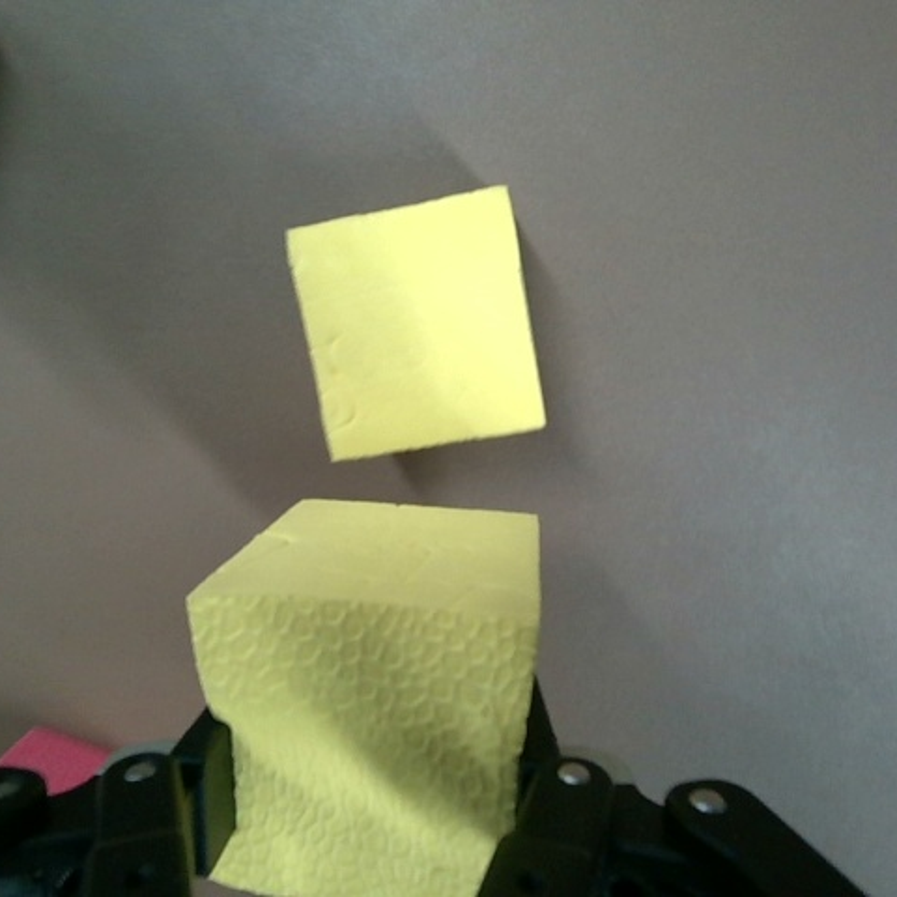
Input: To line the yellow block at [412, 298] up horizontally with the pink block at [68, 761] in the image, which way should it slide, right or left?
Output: Left
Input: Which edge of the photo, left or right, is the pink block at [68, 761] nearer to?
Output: Left
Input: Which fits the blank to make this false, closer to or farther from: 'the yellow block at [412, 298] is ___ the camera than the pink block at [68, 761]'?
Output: Farther from
